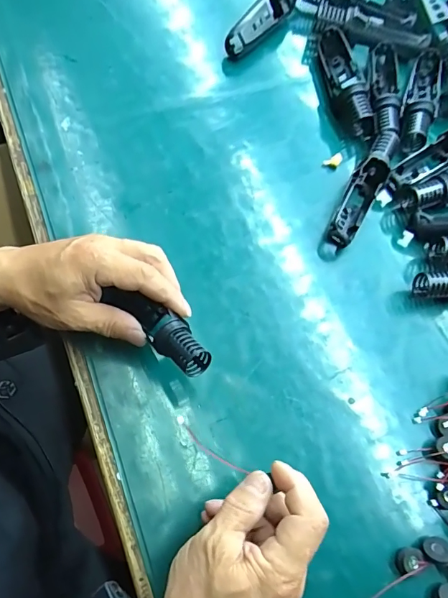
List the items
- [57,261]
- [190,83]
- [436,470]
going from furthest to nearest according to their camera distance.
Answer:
[190,83], [436,470], [57,261]

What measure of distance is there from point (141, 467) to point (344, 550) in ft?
0.58

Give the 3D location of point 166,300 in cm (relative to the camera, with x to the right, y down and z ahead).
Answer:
(-4.6, 0.3, 33.0)

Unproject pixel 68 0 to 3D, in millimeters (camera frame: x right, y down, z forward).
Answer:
(-187, -336, 563)

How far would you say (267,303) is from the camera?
406 mm

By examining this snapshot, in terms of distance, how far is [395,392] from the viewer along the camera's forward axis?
0.39 metres

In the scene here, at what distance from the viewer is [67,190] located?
0.42m

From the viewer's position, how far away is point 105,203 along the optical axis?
426 millimetres

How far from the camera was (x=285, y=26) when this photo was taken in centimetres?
57.1

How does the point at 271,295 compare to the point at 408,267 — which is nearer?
the point at 271,295

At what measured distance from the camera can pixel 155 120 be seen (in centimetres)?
47.4

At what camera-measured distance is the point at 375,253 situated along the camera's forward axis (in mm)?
446

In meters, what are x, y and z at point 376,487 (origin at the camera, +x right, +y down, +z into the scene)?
(0.126, 0.157, 0.346)

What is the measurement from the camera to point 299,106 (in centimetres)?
51.3

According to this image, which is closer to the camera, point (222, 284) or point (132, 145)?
point (222, 284)

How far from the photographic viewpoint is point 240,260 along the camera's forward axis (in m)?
0.42

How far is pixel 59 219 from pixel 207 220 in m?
0.14

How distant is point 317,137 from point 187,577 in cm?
44.1

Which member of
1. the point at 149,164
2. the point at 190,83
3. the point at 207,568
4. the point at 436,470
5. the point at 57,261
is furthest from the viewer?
the point at 190,83

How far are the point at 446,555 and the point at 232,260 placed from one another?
30.0 centimetres

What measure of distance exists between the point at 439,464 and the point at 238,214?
11.28 inches

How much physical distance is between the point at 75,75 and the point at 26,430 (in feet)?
1.34

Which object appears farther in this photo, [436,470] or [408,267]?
[408,267]
